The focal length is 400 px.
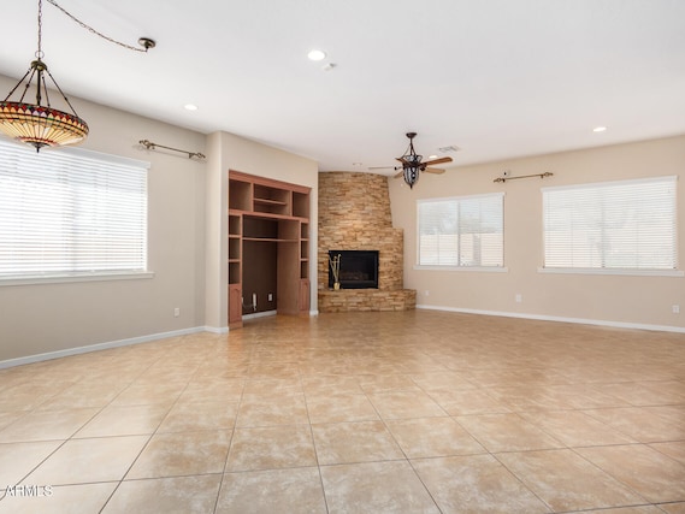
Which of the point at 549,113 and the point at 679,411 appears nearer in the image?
the point at 679,411

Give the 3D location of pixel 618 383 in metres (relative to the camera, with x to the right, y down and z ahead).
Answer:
(2.49, 1.14, 3.53)

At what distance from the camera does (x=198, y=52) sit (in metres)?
3.57

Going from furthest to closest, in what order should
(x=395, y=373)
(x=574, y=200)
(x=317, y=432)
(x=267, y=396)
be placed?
(x=574, y=200) > (x=395, y=373) > (x=267, y=396) > (x=317, y=432)

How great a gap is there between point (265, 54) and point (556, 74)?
2814 millimetres

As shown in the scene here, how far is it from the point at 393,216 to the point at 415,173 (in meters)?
3.56

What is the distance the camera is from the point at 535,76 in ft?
12.9

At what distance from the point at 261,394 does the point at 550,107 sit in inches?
179

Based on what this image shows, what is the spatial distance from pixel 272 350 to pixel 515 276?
4832 millimetres

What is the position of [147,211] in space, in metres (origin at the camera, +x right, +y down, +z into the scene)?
(-2.58, -0.60, 5.34)

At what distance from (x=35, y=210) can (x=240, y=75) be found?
2633 mm

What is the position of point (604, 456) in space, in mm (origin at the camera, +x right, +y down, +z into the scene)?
(1485, 1130, 2213)

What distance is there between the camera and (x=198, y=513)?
1765 mm

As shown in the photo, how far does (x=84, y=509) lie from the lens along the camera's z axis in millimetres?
1798

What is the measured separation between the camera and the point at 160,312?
18.1ft

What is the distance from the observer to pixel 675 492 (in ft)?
6.12

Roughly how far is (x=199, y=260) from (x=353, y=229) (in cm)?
345

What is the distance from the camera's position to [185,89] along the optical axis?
4.39 m

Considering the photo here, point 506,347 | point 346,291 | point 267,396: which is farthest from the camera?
point 346,291

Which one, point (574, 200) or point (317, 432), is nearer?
point (317, 432)

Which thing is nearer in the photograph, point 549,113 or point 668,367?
point 668,367

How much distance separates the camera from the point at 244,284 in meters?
7.14

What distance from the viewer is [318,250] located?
817 centimetres
